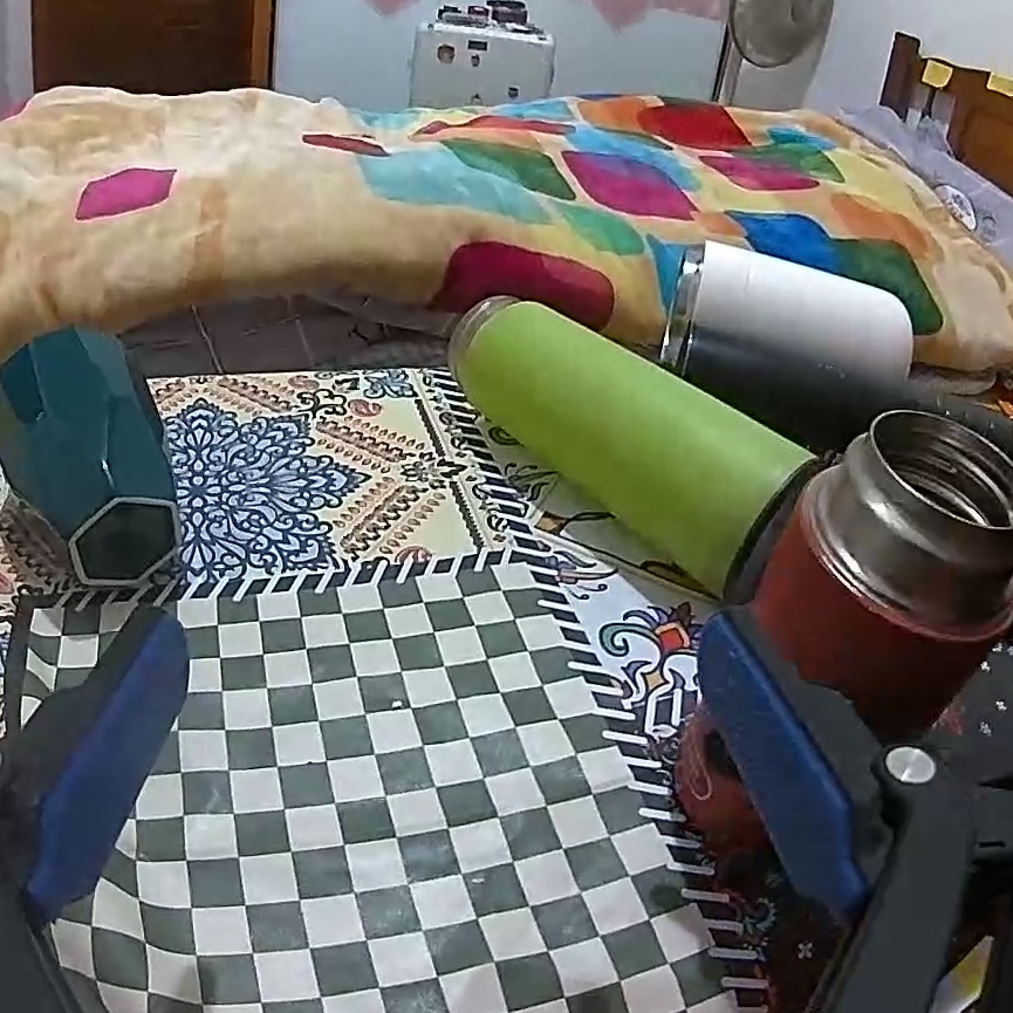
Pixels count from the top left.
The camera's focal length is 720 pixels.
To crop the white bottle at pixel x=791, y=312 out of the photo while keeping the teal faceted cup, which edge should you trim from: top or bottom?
top
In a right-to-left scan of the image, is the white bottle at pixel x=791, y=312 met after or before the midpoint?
before
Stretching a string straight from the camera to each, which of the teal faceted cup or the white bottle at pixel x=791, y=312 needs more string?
the white bottle
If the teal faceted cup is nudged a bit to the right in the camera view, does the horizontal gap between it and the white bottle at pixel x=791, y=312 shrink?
yes
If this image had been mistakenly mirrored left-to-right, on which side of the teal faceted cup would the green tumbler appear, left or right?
left
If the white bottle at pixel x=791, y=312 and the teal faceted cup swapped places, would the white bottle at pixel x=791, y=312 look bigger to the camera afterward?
yes
